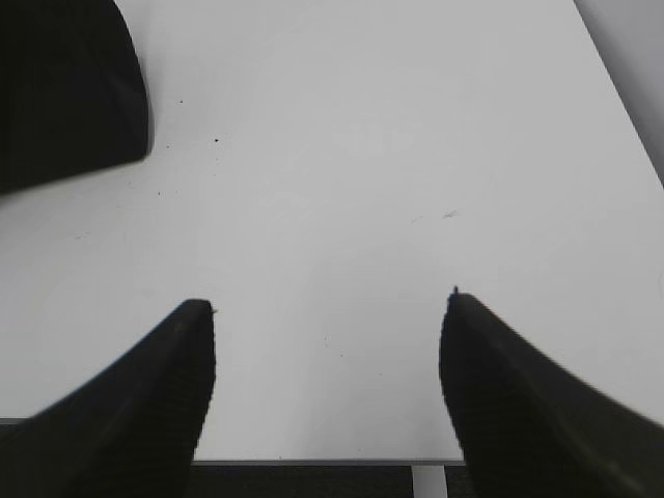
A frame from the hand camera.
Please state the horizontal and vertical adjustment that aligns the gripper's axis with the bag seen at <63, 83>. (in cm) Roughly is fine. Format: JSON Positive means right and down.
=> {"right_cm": -19, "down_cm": -1}
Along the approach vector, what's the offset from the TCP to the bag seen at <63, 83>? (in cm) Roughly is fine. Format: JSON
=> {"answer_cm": 30}
